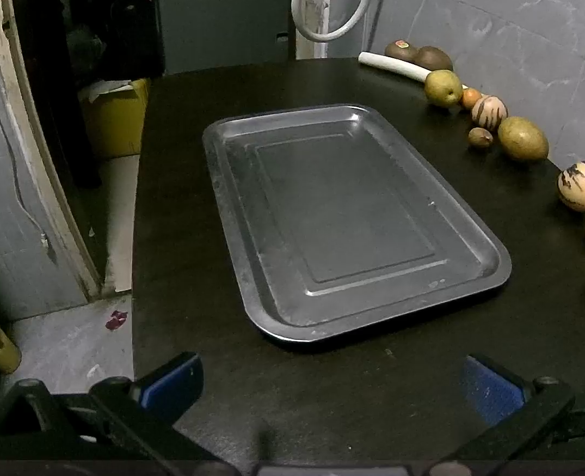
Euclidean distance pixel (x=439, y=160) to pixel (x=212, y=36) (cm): 98.8
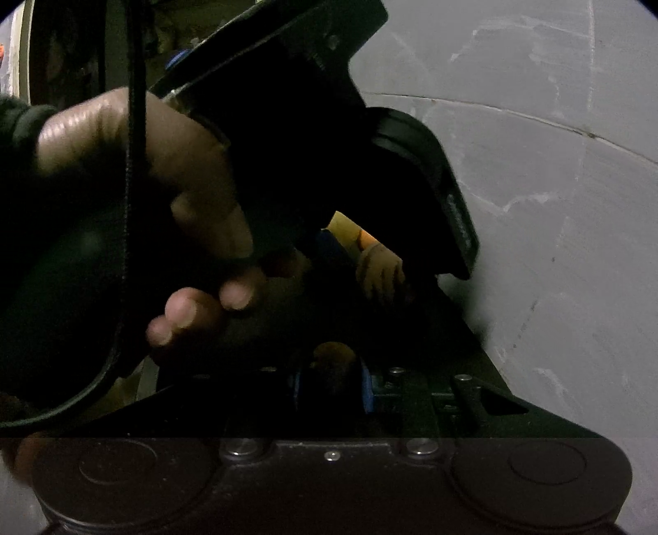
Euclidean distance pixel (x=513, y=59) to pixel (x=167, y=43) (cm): 206.0
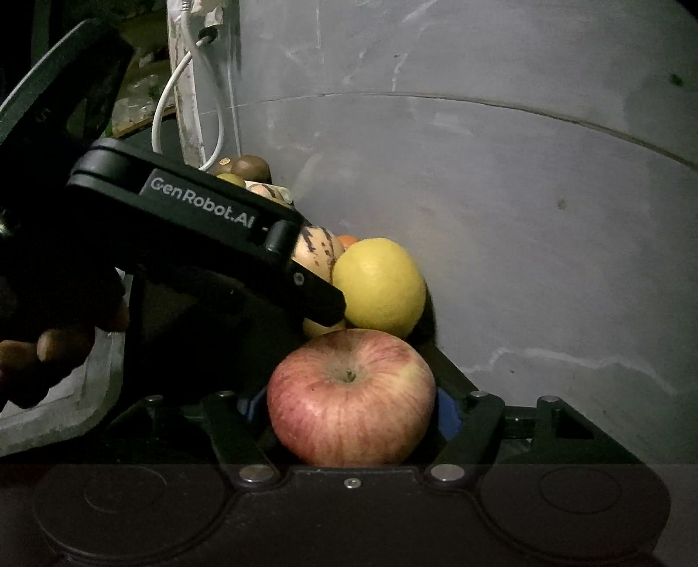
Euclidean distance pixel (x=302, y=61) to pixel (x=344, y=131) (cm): 11.7
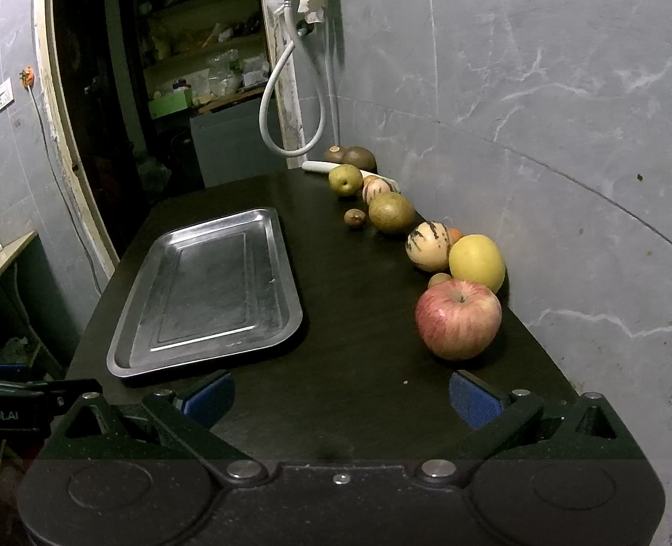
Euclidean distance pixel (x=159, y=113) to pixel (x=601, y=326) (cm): 223.1
